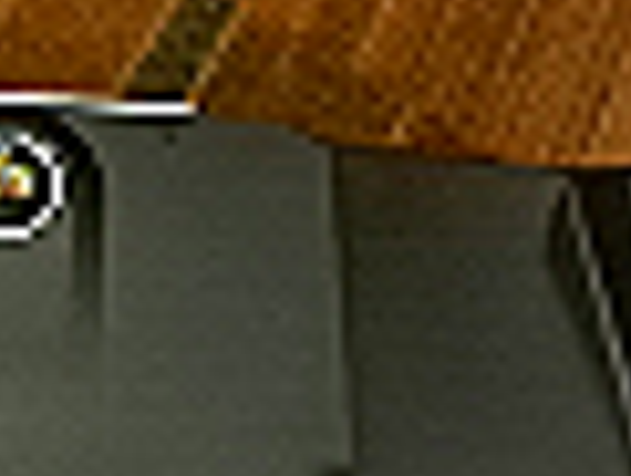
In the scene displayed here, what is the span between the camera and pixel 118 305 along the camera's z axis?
0.450 m

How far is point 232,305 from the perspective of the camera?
0.469 m

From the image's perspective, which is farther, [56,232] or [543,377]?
[543,377]

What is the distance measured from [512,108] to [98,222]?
54.2 centimetres

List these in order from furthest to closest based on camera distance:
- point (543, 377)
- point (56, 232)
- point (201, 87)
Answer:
point (201, 87)
point (543, 377)
point (56, 232)

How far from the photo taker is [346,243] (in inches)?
20.27

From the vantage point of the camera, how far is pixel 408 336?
520 mm

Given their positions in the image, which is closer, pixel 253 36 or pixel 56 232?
pixel 56 232

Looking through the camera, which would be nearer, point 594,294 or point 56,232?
point 56,232

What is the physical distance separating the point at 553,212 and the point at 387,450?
17.1 centimetres

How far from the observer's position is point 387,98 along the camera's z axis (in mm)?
863

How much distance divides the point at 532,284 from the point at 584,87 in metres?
0.450

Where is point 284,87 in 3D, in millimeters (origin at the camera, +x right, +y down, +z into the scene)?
(-29, -134, 832)

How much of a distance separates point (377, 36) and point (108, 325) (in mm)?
510

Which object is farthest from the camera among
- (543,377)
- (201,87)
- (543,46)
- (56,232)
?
(543,46)

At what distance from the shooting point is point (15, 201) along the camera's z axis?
44.5cm

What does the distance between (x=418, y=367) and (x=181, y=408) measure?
0.138m

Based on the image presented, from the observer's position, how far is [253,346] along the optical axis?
0.468 m

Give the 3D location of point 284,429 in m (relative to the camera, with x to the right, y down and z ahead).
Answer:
(-0.016, 0.092, 0.464)

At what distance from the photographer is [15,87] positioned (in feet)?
2.320

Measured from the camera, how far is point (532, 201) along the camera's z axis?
1.832 feet

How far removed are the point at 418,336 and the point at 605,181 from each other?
0.157m

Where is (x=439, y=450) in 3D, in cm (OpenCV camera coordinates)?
(6.3, 11.0, 50.9)
